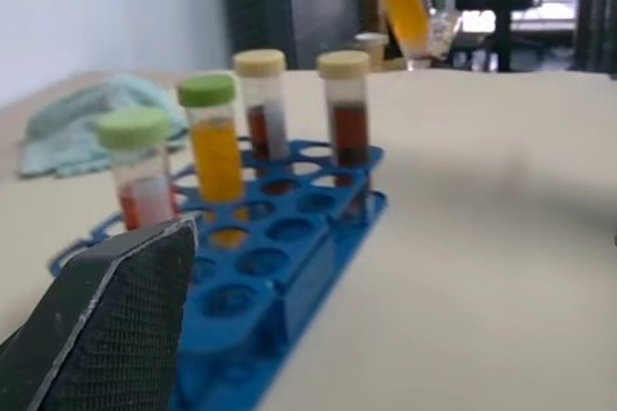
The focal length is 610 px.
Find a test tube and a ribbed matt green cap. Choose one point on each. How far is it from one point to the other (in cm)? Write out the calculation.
Test tube: pixel (260, 68), depth ~ 41.0 cm
Ribbed matt green cap: pixel (205, 91), depth ~ 34.5 cm
Difference across the image ~ 3.4 cm
Depth difference = 41.0 - 34.5 = 6.5 cm
Straight-line distance = sqrt(difference across the image**2 + depth difference**2) = sqrt(3.4**2 + 6.5**2) = 7.3 cm
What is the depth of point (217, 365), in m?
0.294
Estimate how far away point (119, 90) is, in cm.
64.3
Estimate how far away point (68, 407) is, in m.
0.060
